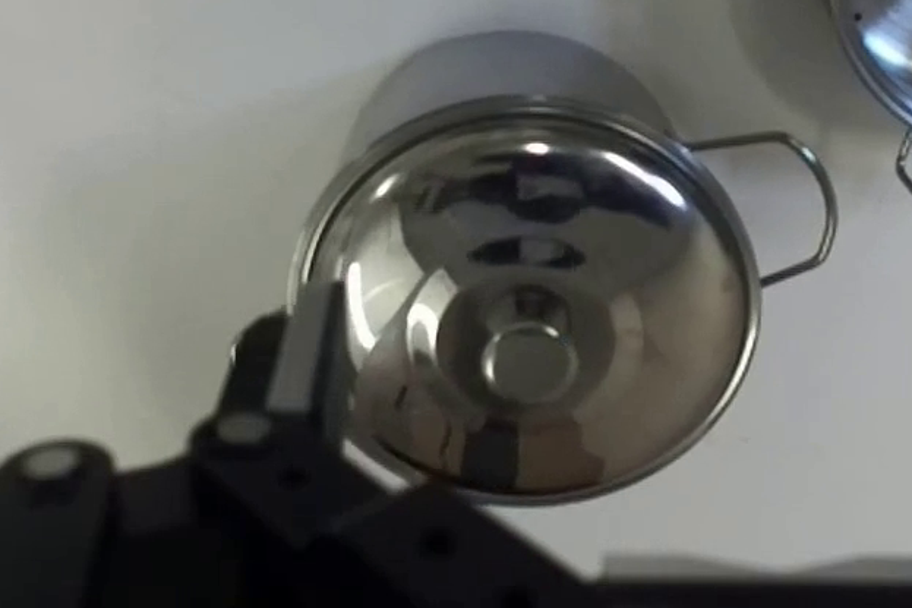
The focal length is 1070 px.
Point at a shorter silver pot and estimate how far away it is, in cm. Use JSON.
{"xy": [527, 238], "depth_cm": 22.0}
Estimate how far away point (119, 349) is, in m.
0.310
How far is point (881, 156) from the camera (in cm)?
27.9
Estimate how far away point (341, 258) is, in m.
0.225
